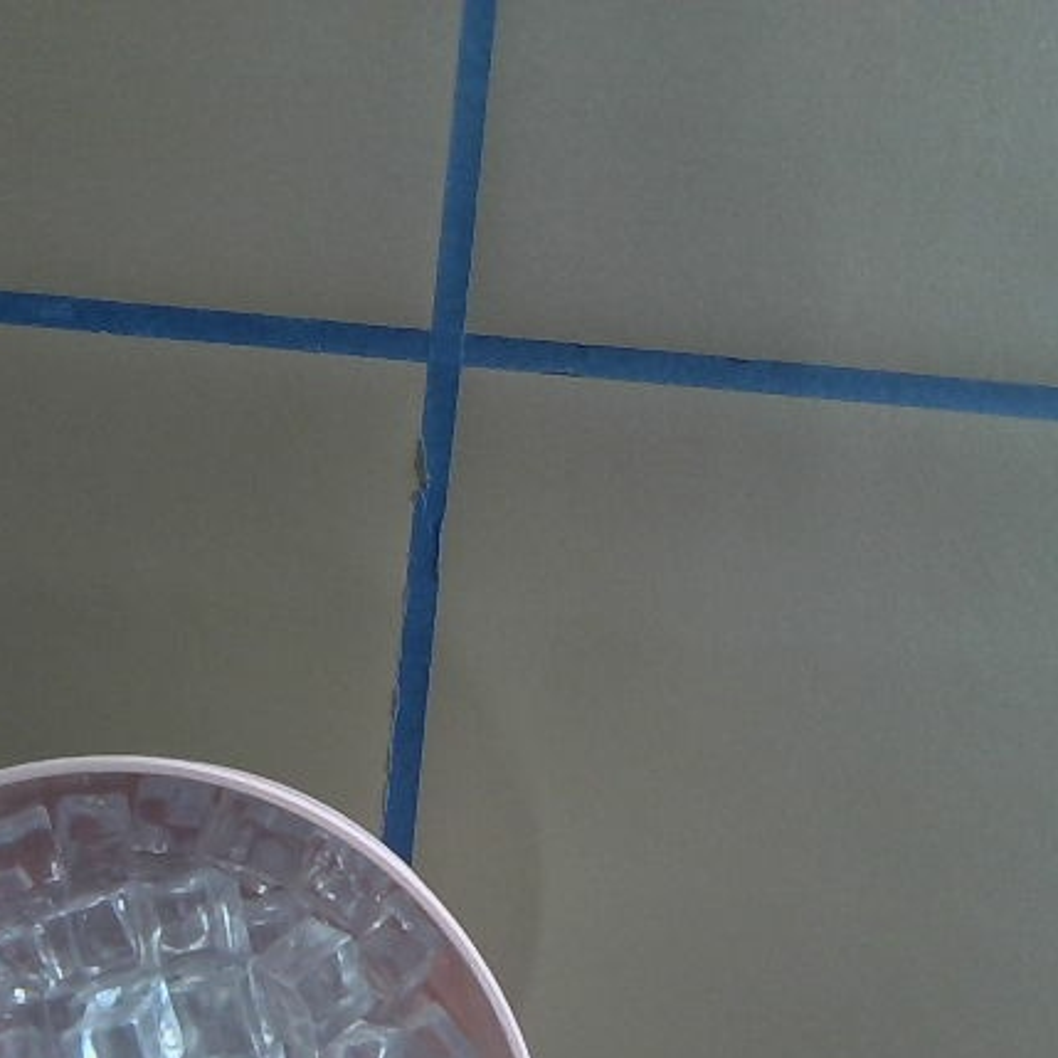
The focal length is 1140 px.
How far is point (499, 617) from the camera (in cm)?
35.6
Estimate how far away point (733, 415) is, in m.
0.35
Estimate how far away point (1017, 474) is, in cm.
35.0
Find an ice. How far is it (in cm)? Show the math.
Position in the image: (198, 918)
Edge pixels: (151, 925), (240, 905)
Size in the image = √((240 − 151)² + (925 − 905)²) = 91 px
Actual size ≈ 2.4 cm
Depth = focal length × actual size ÷ size in the image = 1140 × 2.4 ÷ 91 = 30.1 cm
